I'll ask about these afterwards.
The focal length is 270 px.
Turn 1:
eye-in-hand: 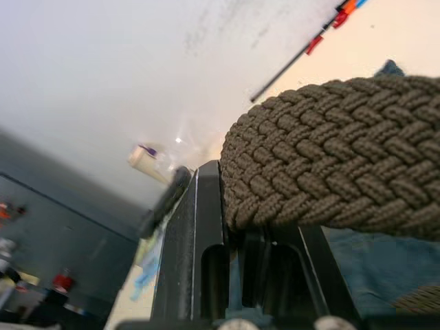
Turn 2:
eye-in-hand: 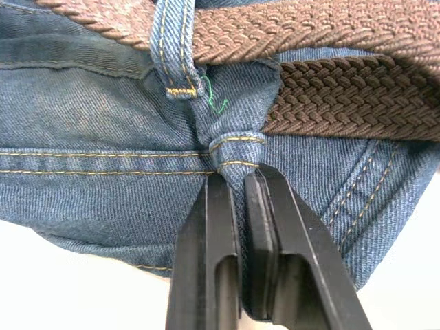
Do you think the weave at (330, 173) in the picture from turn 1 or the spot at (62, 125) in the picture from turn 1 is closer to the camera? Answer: The weave at (330, 173) in the picture from turn 1
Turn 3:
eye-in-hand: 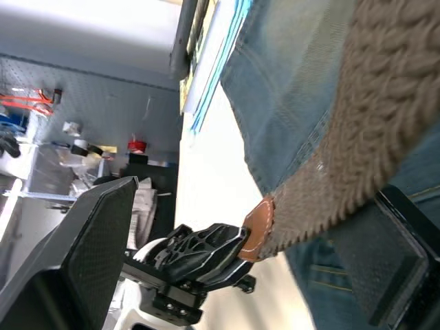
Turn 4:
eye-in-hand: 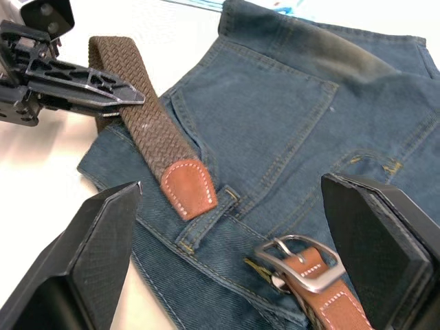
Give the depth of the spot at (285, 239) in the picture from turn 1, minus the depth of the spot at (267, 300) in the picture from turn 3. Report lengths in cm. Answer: -16.1 cm
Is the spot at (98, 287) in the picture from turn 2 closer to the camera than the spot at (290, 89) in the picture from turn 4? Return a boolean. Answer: True
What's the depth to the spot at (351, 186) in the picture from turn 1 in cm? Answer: 5.7 cm
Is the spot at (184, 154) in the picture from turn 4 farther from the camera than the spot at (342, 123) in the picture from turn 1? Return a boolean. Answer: True
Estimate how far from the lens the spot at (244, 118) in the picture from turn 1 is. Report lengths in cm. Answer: 7.7 cm
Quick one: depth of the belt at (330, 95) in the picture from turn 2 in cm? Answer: 9.3 cm
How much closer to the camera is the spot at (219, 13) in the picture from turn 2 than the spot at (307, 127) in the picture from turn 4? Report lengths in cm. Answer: 13.4 cm
